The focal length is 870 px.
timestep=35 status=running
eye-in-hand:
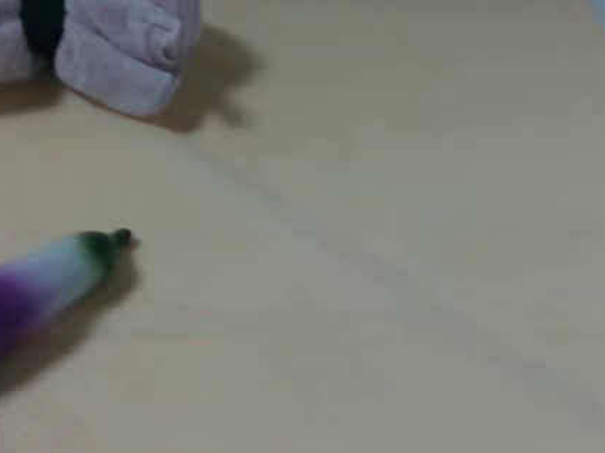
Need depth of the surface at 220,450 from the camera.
Maybe 409 mm.

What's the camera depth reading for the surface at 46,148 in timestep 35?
About 517 mm.

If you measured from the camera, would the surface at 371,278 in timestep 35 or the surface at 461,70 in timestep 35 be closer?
The surface at 371,278 in timestep 35, I think.

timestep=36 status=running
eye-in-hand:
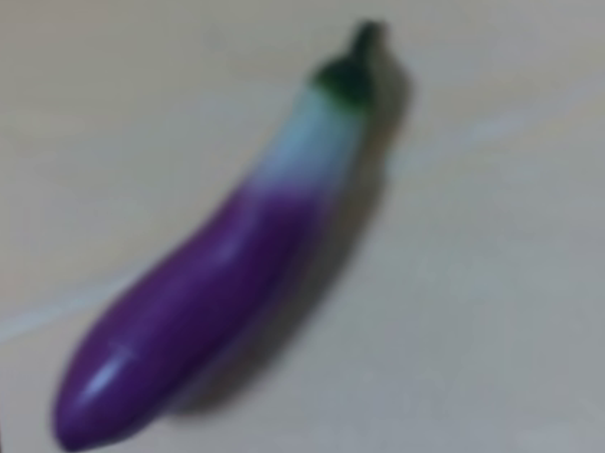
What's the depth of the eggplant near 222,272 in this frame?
335 mm, roughly.

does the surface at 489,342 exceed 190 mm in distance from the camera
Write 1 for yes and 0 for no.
1

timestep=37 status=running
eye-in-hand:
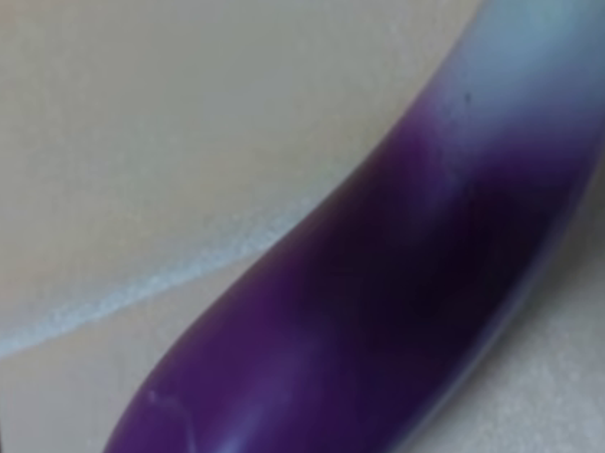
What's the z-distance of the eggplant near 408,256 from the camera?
It's 163 mm away.

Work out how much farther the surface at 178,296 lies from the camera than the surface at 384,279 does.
60 mm.

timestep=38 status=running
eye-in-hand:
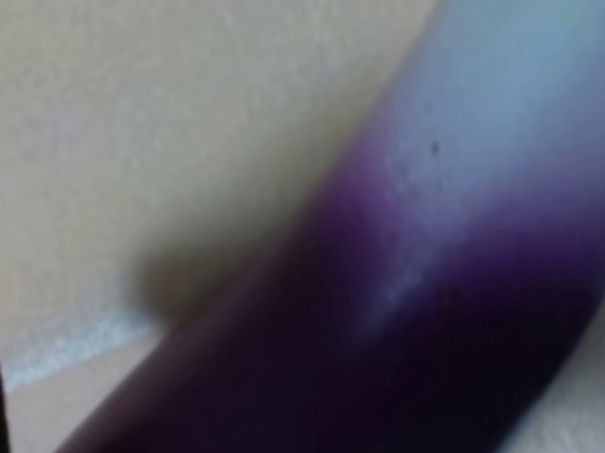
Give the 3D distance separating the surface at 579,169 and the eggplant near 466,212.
I get 14 mm.

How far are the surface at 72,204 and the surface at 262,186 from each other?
Looks like 33 mm.

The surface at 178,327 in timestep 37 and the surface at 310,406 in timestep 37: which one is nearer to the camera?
The surface at 310,406 in timestep 37 is nearer.

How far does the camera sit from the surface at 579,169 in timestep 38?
Maybe 104 mm.

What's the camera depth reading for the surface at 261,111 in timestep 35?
I'd say 560 mm.

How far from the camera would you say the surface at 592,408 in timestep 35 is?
445 mm, roughly.

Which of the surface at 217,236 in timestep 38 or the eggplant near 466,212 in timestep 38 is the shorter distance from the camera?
The eggplant near 466,212 in timestep 38 is in front.

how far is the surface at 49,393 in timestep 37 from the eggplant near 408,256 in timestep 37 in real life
Around 122 mm, point to point.

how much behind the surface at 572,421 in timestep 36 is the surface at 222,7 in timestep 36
52 mm behind.

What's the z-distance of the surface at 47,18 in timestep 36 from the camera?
The depth is 422 mm.

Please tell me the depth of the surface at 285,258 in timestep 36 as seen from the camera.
Estimated at 340 mm.

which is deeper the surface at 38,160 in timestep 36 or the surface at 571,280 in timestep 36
The surface at 38,160 in timestep 36 is deeper.

